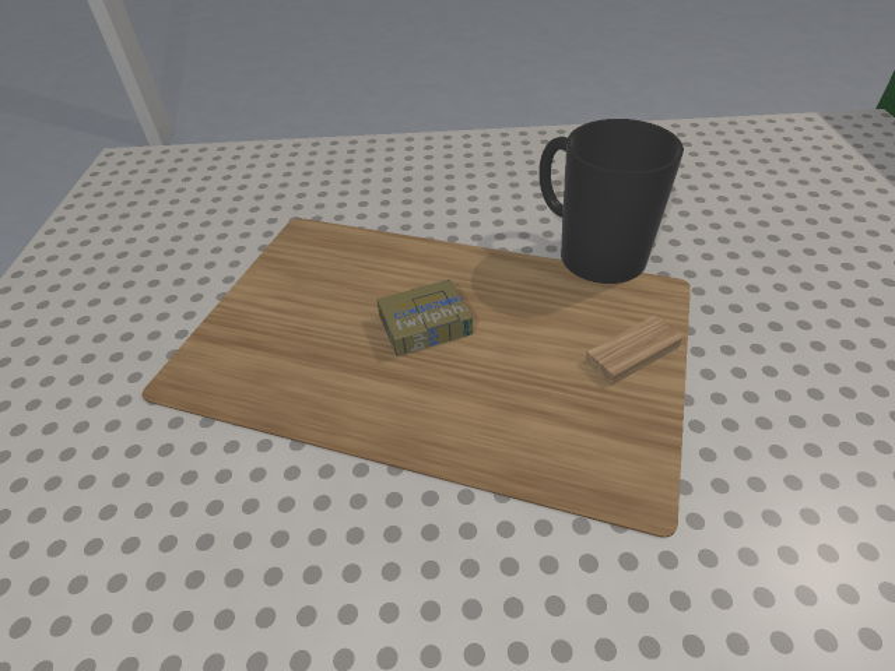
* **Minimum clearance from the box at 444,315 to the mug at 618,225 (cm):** 9.8 cm
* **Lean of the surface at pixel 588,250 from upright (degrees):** 3 deg
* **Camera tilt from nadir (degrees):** 45 deg
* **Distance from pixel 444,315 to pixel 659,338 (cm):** 15.1 cm
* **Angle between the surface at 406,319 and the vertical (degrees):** 90 deg
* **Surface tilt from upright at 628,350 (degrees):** 90 deg
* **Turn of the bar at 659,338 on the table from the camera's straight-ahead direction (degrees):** 61 deg
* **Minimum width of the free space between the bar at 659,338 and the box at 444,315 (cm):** 8.2 cm
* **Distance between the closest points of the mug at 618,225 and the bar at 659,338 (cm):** 5.0 cm
